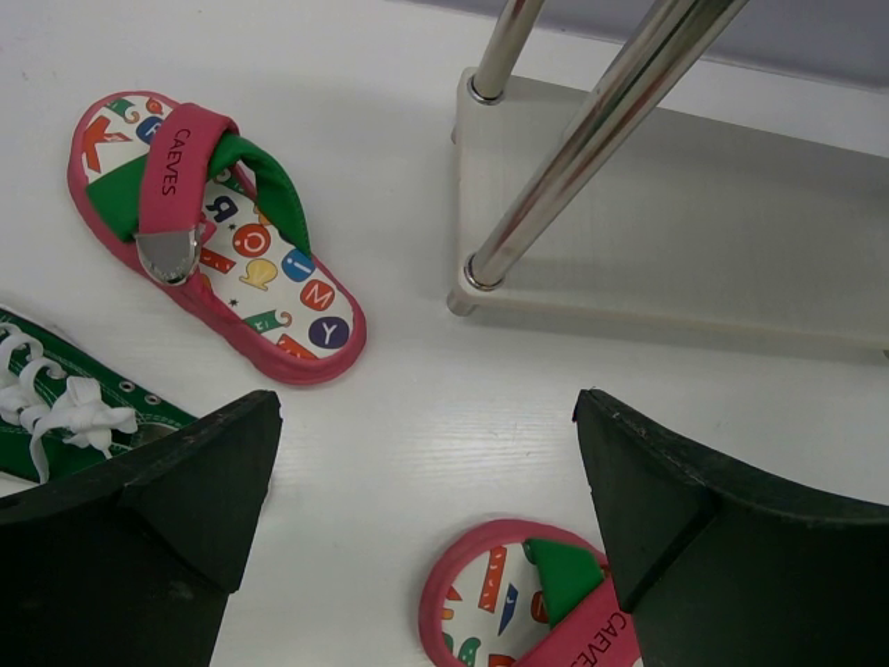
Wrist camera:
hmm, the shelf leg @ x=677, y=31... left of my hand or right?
right
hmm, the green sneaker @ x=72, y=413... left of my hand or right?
left
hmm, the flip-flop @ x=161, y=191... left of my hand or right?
left
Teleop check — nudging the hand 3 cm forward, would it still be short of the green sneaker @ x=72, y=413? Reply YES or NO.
YES
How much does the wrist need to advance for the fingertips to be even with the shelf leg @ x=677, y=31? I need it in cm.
11.1 cm
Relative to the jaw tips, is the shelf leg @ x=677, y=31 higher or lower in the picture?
higher
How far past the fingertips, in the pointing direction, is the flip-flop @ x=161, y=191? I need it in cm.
20.1 cm
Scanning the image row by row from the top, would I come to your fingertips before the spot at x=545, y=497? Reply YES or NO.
YES
